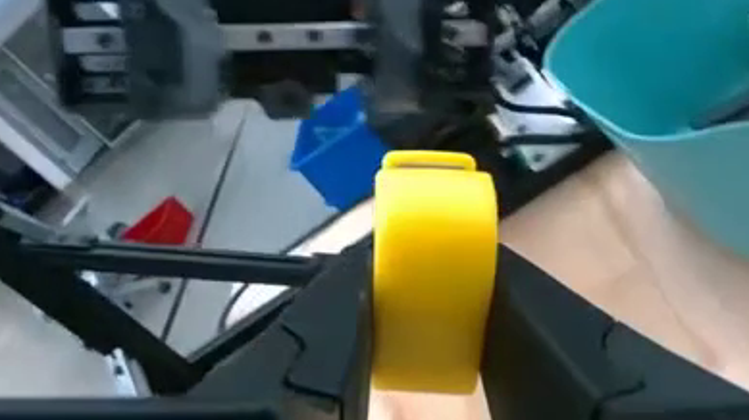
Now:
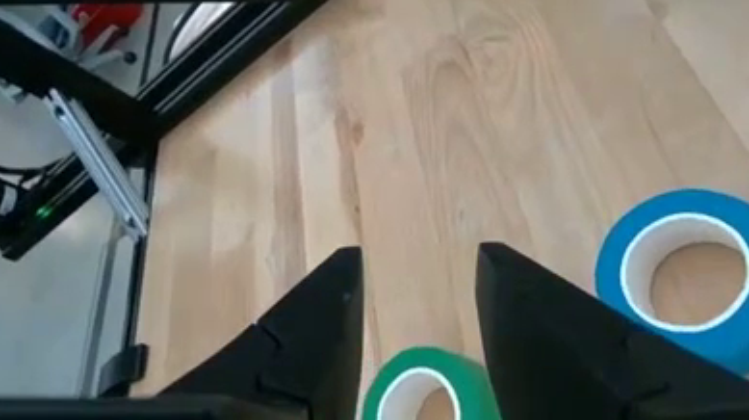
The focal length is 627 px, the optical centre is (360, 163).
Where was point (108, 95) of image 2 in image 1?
[165, 357]
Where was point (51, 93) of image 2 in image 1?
[115, 353]
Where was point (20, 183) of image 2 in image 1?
out of view
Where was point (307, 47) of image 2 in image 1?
hidden
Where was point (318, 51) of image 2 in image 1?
hidden
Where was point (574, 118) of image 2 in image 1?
out of view
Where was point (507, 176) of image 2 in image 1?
out of view
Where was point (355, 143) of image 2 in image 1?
out of view
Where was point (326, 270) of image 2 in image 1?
on the gripper
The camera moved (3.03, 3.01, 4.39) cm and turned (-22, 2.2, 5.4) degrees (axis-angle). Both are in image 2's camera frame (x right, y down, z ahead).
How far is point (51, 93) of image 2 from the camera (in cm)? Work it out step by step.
Same point in image 1: (115, 353)
Lens distortion: small
Without the rotation = (115, 353) rotated by (22, -2.2, -5.4) degrees = (106, 130)
Parallax in x = 106 - 51 = 55 px
Pixels from centre = 106 - 360 = -254 px
Depth = (focal length * move right - pixels from centre * move ahead) / parallax = (627 * 3.03 - (-254) * 4.39) / 55 = (1899.81 - (-1115.06)) / 55 = 3014.87 / 55 = 54.8 cm
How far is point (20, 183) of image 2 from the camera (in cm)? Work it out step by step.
Same point in image 1: out of view, so can't triangulate
Depth by eye ≈ 72.1 cm
